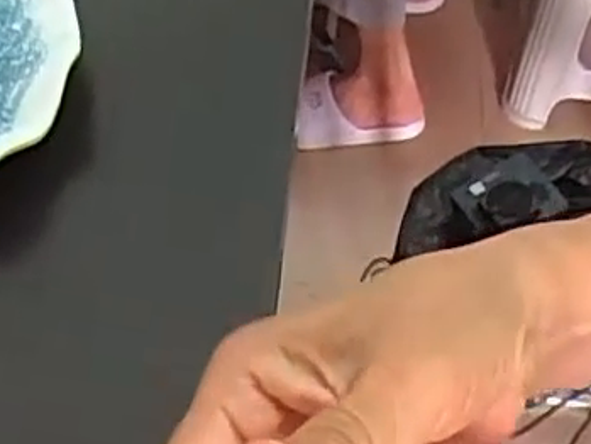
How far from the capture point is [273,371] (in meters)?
0.267

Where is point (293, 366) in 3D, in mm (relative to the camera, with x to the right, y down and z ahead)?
(0, 36, 267)

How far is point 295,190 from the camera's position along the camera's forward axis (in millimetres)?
1296

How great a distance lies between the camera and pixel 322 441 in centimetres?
23.6

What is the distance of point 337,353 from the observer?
269mm

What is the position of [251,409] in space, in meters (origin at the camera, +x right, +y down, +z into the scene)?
(-0.011, 0.047, 0.265)

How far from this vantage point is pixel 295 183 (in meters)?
1.305

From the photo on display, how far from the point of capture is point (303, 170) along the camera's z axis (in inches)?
51.79

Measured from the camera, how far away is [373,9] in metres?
1.229

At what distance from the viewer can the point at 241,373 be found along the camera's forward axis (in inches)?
10.48

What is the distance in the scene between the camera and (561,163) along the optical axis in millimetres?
887
